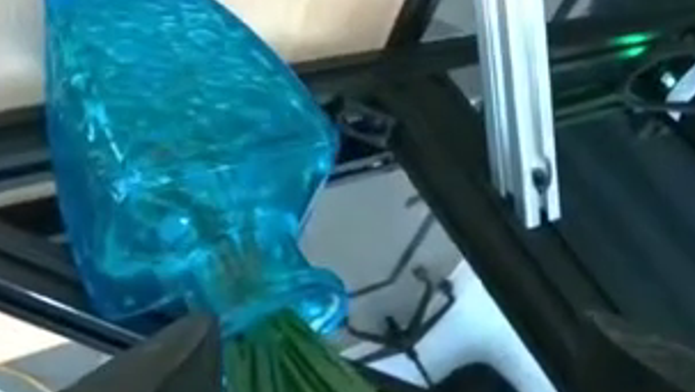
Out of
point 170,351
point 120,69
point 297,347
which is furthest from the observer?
point 120,69

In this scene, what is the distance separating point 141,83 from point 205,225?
43mm

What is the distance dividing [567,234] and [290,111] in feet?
0.51

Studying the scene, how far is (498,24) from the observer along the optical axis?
0.30 m

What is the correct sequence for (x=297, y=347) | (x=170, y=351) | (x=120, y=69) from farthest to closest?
(x=120, y=69) → (x=297, y=347) → (x=170, y=351)

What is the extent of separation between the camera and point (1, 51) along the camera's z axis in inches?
9.42

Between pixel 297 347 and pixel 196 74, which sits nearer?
pixel 297 347

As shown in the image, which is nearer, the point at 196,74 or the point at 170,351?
the point at 170,351

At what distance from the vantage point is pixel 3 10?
22.9cm

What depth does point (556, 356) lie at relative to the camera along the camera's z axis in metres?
0.27

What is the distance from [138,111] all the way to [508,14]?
0.16 metres

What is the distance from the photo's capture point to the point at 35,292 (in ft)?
0.71

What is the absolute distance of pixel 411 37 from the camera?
34.9cm

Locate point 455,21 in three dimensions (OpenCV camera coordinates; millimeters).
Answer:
(51, -82, 353)

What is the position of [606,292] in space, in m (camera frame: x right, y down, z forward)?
(0.102, 0.038, 0.292)

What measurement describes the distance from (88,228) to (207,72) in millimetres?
54

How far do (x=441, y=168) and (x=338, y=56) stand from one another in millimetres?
69

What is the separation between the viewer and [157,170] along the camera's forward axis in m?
0.18

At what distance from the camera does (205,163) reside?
185 millimetres

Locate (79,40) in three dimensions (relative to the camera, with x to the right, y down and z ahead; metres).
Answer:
(-0.074, -0.043, 0.206)

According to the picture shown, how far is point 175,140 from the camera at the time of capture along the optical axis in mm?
187

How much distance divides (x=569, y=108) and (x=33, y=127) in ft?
1.04
